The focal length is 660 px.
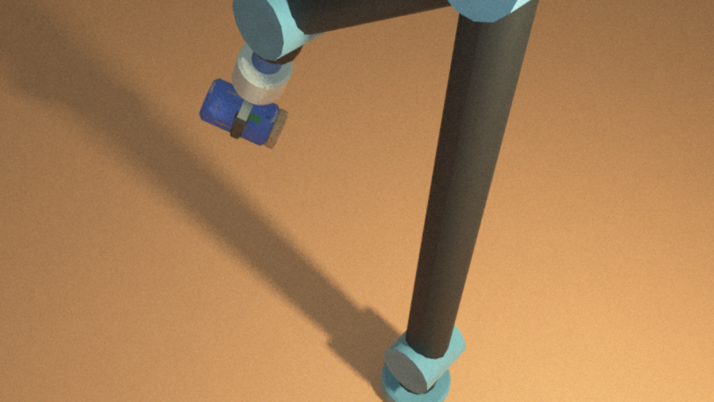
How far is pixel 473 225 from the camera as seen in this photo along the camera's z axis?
29.44 inches

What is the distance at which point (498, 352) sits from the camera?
1136 millimetres

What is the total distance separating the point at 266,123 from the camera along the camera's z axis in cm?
97.9

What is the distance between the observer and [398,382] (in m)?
1.05

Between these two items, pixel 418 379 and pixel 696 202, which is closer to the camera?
pixel 418 379

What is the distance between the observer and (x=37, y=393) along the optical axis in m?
1.02

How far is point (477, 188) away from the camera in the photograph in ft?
2.29

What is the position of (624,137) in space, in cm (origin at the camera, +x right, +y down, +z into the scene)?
(61.8, -14.6, 152.8)

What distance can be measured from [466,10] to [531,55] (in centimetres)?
123.9

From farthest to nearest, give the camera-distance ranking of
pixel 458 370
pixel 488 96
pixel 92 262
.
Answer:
pixel 92 262 > pixel 458 370 > pixel 488 96

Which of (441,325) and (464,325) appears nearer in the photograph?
(441,325)

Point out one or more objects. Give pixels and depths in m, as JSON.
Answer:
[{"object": "jar", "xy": [226, 107], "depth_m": 0.967}]

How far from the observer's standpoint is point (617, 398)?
1.10 m

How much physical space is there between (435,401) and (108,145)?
847 millimetres

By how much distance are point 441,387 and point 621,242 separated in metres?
0.52

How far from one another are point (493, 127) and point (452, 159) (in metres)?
0.06

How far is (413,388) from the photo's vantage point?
0.98m

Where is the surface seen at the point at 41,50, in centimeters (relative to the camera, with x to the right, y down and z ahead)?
(-74.8, -35.5, 156.4)
